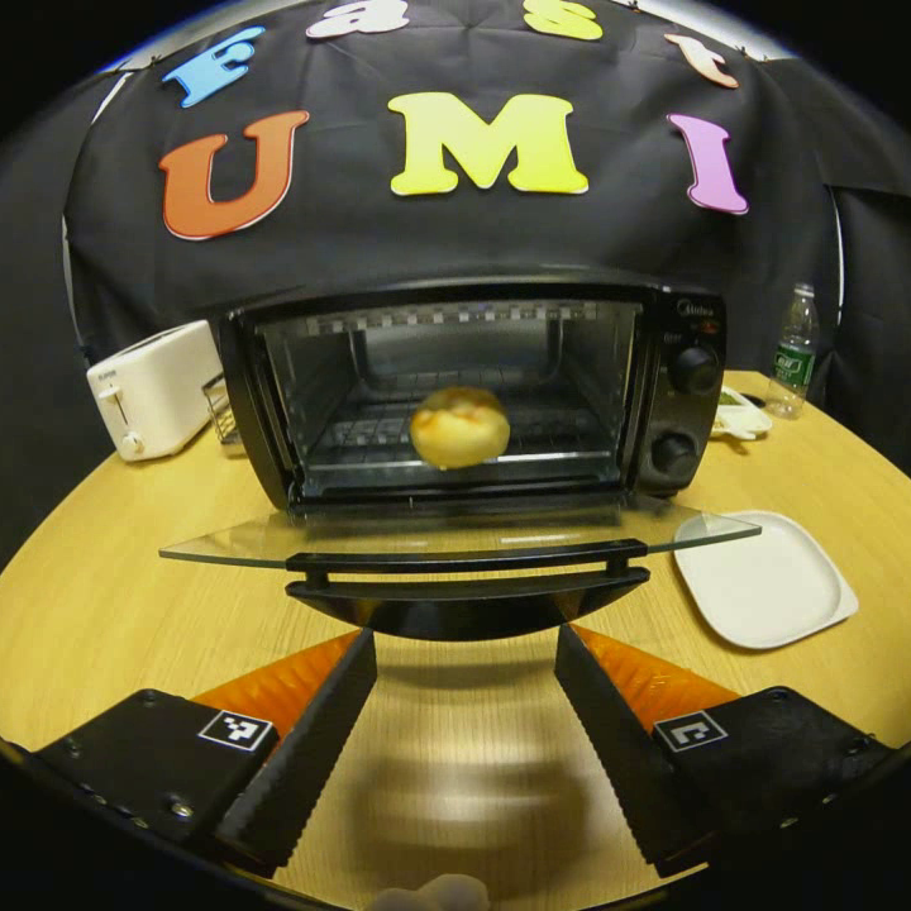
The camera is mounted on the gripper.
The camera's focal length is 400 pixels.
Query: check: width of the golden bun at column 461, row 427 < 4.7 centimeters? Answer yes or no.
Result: No
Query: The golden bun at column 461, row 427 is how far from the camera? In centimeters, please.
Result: Its depth is about 24.5 centimeters.
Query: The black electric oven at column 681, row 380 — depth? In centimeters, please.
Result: 21.8 centimeters, roughly.
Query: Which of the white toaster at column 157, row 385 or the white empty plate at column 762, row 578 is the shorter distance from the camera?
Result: The white empty plate is closer to the camera.
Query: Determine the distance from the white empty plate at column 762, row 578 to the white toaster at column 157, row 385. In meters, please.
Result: Just about 0.602 meters.
